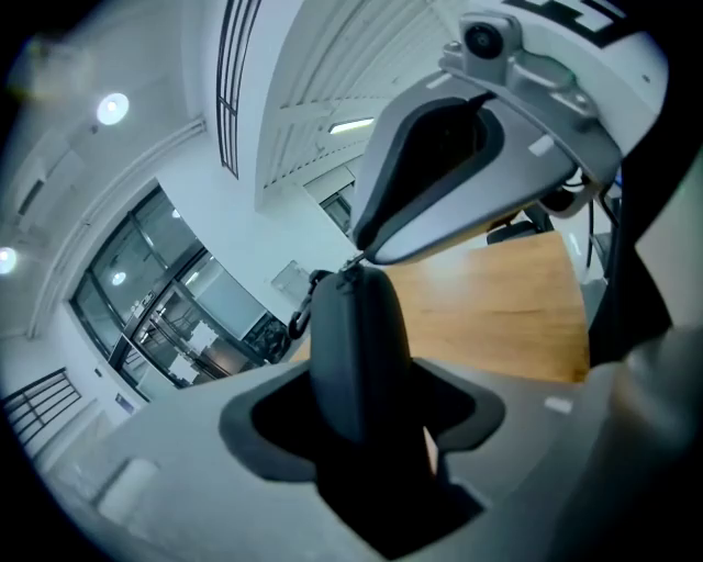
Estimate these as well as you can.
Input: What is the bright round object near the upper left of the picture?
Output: It is a ceiling light.
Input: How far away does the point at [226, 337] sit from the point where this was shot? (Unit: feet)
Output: 8.3ft.
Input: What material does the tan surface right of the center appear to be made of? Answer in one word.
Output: Wood
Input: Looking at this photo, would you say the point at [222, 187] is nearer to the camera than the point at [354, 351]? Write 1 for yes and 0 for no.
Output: 0
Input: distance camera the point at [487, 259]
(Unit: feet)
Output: 1.4ft.
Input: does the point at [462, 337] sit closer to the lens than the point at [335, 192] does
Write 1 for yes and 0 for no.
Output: 1
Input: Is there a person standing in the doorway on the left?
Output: No, nobody is visible there.
